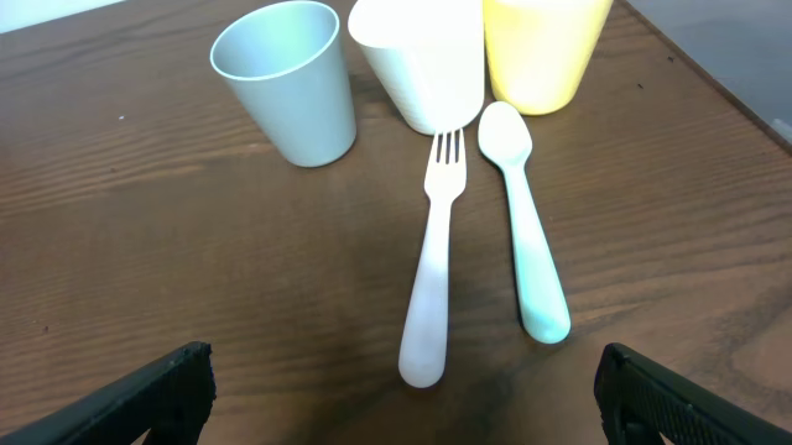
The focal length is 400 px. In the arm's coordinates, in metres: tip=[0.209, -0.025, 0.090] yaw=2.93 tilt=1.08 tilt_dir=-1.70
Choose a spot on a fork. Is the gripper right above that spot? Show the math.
Fork: pixel (422, 354)
Where the gripper would land: (429, 431)
Gap right in the image ~ -0.002 m
Gap up in the image ~ 0.031 m
Image right, in the arm's axes = (cos(yaw), sin(yaw)) = (cos(2.93), sin(2.93)) = (-0.978, 0.210)
Image up, in the arm's axes = (-sin(yaw), cos(yaw)) = (-0.210, -0.978)
Move = gap right * image right + gap up * image up = -0.002 * (-0.978, 0.210) + 0.031 * (-0.210, -0.978) = (-0.005, -0.031) m
New position = tip + move = (0.209, -0.025) + (-0.005, -0.031) = (0.204, -0.056) m
Distance to move = sqrt((-0.005)**2 + (-0.031)**2) = 0.031 m
Lined up (within 0.02 m)? 0.031 >= 0.02, so no
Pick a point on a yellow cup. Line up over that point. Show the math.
Yellow cup: pixel (540, 31)
Where the gripper would land: (429, 431)
Gap right in the image ~ 0.073 m
Gap up in the image ~ 0.183 m
Image right, in the arm's axes = (cos(yaw), sin(yaw)) = (cos(2.93), sin(2.93)) = (-0.978, 0.210)
Image up, in the arm's axes = (-sin(yaw), cos(yaw)) = (-0.210, -0.978)
Move = gap right * image right + gap up * image up = 0.073 * (-0.978, 0.210) + 0.183 * (-0.210, -0.978) = (-0.110, -0.164) m
New position = tip + move = (0.209, -0.025) + (-0.110, -0.164) = (0.099, -0.189) m
Distance to move = sqrt((-0.110)**2 + (-0.164)**2) = 0.197 m
Lined up already (within 0.02 m)? 0.197 >= 0.02, so no
